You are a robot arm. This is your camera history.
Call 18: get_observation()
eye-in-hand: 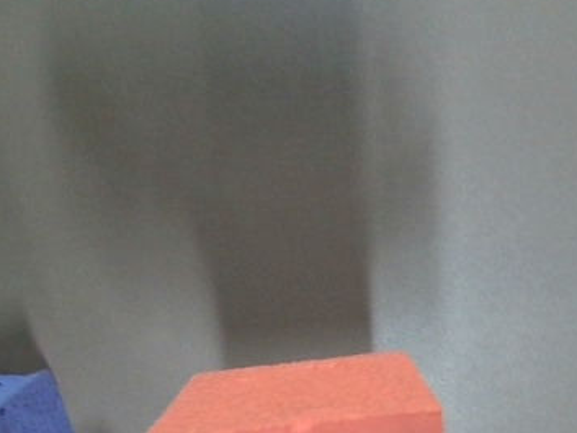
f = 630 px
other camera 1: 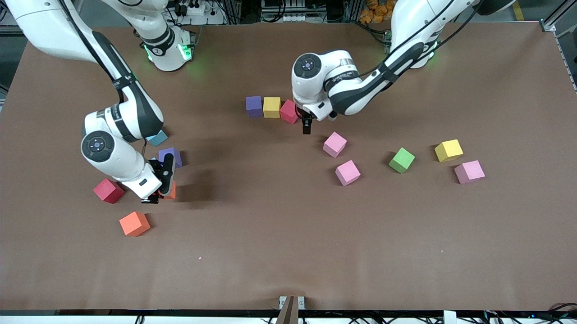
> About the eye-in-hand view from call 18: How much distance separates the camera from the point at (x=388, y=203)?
25.2 cm.
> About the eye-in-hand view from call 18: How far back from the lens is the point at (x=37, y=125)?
26.1 cm.
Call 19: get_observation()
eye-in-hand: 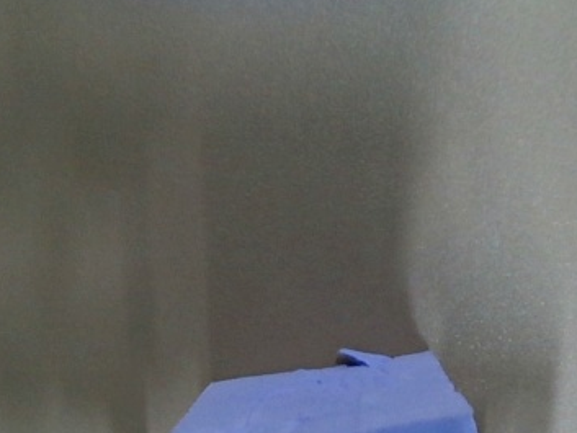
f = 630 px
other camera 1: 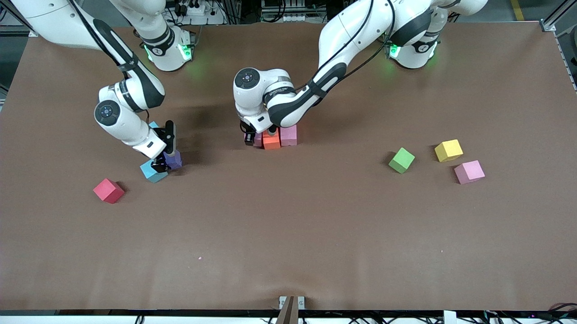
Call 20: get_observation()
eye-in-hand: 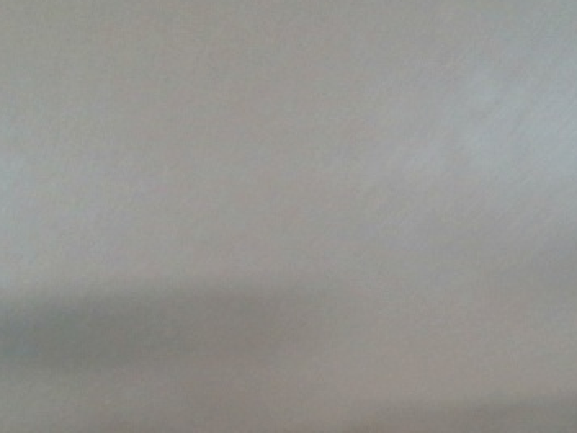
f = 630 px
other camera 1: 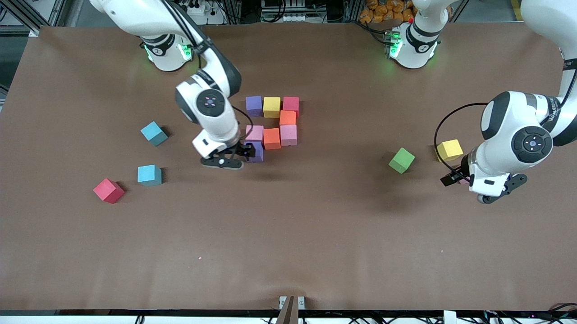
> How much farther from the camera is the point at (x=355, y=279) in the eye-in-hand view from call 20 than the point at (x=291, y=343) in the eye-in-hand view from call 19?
8.8 cm.
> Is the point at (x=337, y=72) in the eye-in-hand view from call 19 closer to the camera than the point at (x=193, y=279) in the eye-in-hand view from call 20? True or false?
True.
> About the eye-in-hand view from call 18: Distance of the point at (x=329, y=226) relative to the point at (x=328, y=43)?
7.0 cm.
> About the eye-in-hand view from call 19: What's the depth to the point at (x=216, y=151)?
17.2 cm.
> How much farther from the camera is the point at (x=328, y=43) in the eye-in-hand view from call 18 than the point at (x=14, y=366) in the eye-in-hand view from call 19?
7.4 cm.
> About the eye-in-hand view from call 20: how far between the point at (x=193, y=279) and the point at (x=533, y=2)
17.7 cm.
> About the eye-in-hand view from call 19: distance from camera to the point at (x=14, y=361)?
17.6 cm.
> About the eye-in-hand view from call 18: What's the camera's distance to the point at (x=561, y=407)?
25.1 cm.
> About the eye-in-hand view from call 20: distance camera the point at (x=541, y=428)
25.1 cm.
